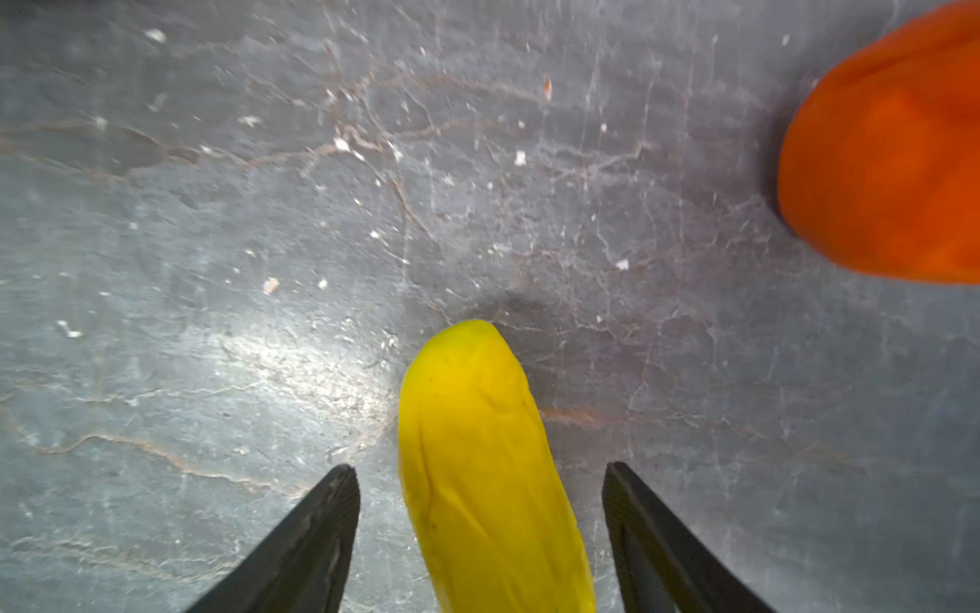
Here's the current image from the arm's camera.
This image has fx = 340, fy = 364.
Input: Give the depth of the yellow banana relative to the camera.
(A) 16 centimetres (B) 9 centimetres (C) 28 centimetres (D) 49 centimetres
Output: B
